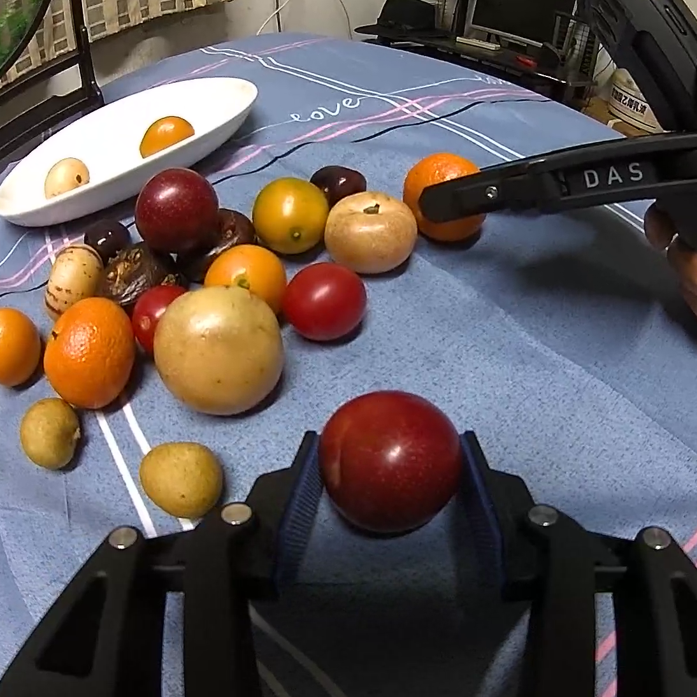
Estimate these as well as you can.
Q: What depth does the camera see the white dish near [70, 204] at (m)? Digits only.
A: 0.173
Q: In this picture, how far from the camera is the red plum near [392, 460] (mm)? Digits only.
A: 95
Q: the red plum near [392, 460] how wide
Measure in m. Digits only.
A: 0.039
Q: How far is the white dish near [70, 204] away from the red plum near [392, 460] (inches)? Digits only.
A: 9.5
